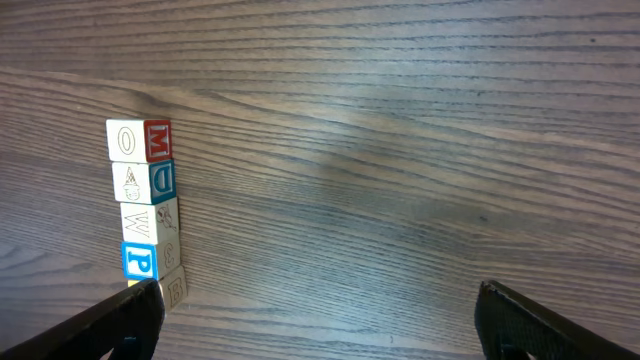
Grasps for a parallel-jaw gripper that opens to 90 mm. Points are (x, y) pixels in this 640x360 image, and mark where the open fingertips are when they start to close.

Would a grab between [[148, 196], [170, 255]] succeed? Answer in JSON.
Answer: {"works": false, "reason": "too_narrow"}

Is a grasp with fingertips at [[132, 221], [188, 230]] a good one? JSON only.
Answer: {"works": true}

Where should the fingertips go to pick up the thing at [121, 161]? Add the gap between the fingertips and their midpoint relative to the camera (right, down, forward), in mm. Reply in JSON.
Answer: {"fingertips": [[120, 221], [201, 263]], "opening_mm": 79, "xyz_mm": [-128, 52, 264]}

